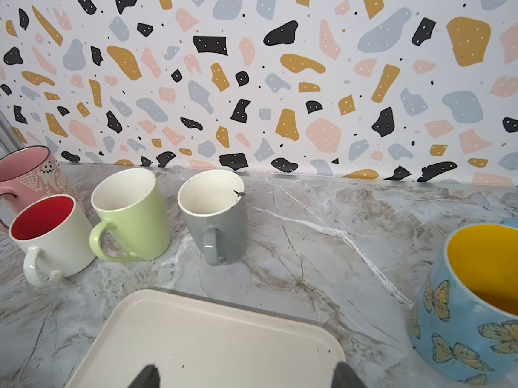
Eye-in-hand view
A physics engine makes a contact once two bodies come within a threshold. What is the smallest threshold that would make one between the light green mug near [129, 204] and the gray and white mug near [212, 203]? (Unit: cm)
3.0
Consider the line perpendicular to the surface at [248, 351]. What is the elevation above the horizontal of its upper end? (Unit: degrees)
90
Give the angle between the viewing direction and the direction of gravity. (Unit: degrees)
52
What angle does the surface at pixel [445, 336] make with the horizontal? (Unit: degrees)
90
